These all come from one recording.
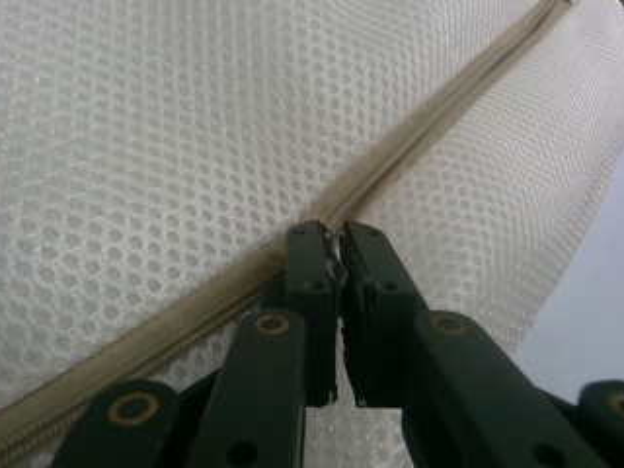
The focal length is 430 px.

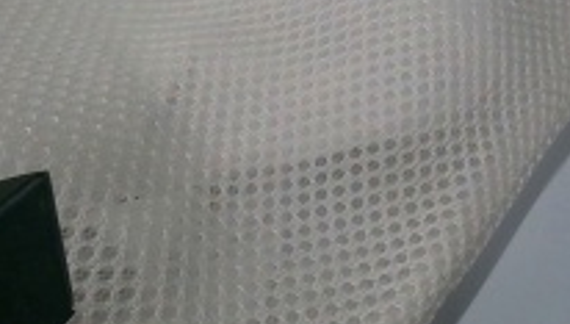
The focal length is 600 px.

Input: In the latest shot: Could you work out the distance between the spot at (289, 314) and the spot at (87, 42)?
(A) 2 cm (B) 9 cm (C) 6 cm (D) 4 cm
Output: B
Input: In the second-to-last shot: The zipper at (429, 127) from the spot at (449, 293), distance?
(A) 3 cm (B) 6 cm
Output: B
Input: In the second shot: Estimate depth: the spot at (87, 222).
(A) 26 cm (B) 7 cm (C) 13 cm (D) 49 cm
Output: C
